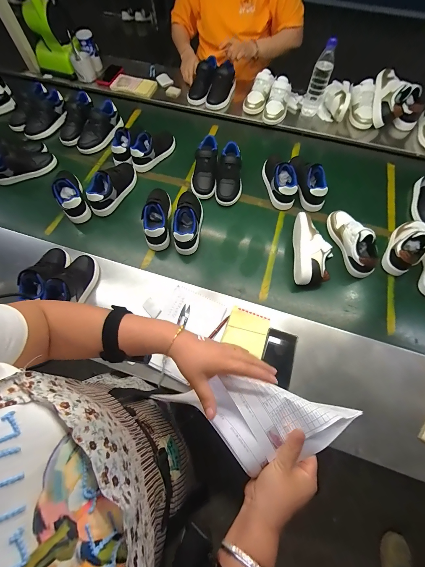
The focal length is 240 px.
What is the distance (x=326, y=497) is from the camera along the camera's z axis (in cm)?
100.1

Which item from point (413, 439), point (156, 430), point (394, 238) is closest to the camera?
point (156, 430)

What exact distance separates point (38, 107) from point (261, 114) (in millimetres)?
860

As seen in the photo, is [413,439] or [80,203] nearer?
[413,439]

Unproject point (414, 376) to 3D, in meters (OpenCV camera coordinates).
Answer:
(0.488, 0.224, 0.580)

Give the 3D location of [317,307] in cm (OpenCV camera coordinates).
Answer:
(29.5, 6.8, 67.2)

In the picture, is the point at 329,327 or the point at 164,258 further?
the point at 164,258

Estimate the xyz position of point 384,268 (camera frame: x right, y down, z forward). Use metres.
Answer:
(0.511, -0.045, 0.712)

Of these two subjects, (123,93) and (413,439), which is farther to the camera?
(123,93)

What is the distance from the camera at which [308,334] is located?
0.60m

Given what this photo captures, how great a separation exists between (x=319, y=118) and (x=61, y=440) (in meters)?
1.22

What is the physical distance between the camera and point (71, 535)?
156 mm

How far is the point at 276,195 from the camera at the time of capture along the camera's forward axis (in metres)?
0.78

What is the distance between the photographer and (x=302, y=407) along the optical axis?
1.059ft

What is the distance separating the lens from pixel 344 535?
38.98 inches

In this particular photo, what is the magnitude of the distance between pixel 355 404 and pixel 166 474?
465 mm

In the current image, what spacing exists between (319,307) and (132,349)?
1.735 ft

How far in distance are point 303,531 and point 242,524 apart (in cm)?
108.2

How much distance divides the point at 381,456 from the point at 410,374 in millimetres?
206

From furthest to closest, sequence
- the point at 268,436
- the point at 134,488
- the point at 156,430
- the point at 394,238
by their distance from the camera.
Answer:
the point at 394,238, the point at 156,430, the point at 268,436, the point at 134,488

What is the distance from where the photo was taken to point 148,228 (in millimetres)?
694

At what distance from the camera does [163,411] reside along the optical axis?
43.2 cm

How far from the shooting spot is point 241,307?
624 mm
